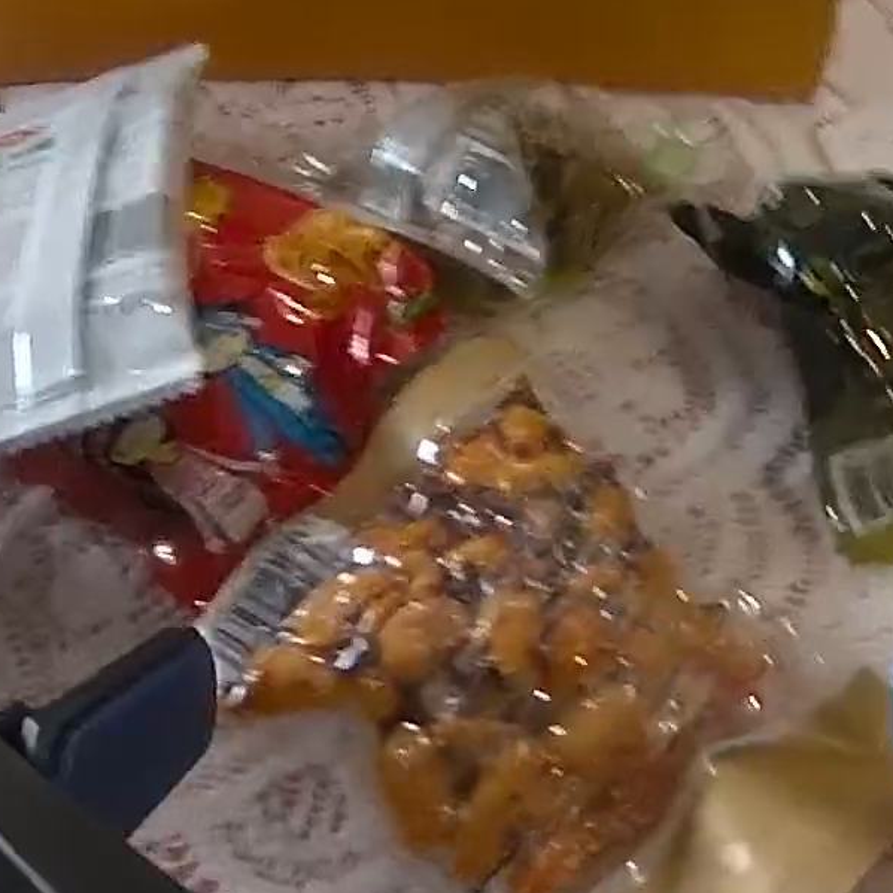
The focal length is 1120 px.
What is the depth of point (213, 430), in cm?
18.0
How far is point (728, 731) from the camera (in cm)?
16.6
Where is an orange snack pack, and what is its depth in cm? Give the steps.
Position in the image: (515, 644)
Edge pixels: (359, 533), (668, 806)
Span in pixels = sqrt((668 - 359)**2 + (806 - 533)**2) = 412 px
True span ~ 6.2 cm
Depth = focal length * true span / span in pixels = 1120 * 6.2 / 412 = 16.9 cm
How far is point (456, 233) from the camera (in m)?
0.214
